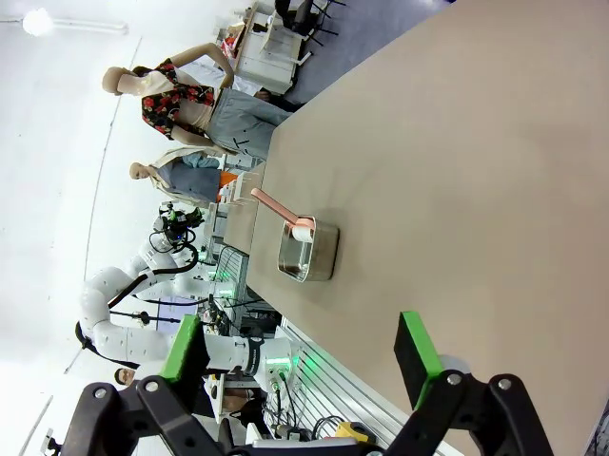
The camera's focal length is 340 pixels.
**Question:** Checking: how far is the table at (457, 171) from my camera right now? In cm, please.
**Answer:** 39.2 centimetres

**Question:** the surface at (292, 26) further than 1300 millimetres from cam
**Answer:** Yes

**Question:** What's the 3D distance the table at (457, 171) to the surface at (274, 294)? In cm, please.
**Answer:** 64.8 centimetres

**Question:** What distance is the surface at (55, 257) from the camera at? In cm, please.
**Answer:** 395.8 centimetres

